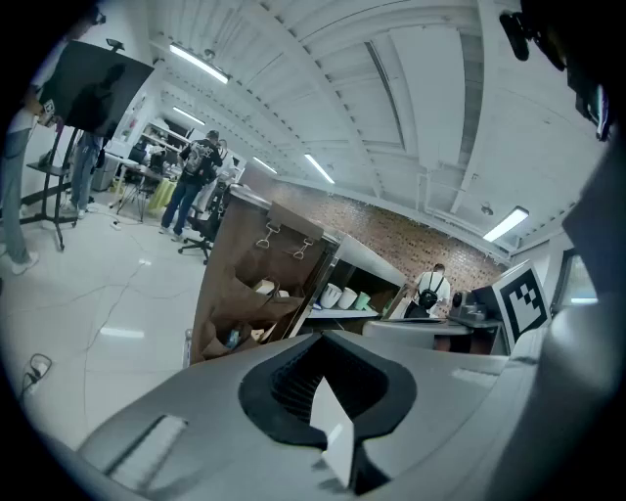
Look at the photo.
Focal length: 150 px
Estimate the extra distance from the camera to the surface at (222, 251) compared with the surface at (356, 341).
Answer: 0.22 metres
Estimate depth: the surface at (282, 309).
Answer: 0.41 metres
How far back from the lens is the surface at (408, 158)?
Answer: 1.88 metres
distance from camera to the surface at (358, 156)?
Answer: 2.37 metres
